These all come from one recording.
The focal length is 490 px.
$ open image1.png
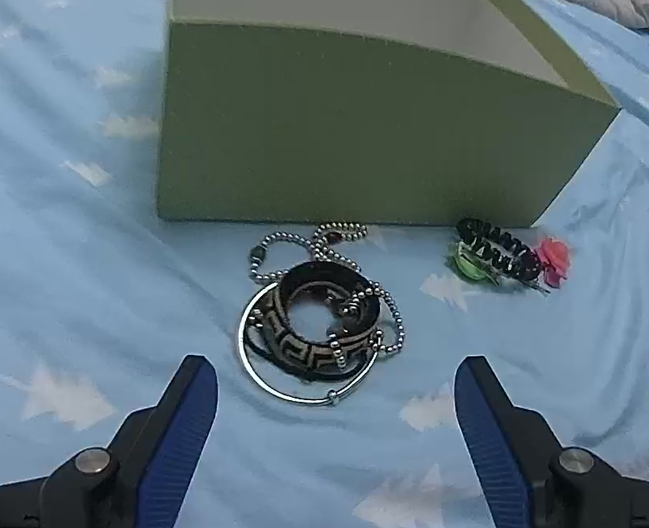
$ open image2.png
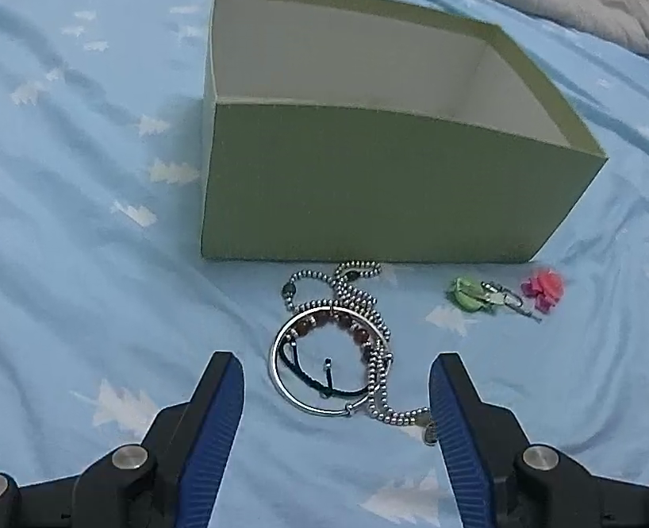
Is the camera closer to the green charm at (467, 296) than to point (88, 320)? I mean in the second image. No
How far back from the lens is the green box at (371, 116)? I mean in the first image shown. Roughly 21.4 centimeters
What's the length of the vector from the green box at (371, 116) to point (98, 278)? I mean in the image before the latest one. Roughly 14.6 centimeters
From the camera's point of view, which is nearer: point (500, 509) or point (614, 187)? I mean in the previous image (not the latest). Point (500, 509)
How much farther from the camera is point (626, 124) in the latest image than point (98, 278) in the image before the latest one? 31.2 centimeters
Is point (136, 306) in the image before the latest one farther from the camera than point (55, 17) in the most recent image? No
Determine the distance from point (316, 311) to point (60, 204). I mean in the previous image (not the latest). Roughly 14.4 centimeters
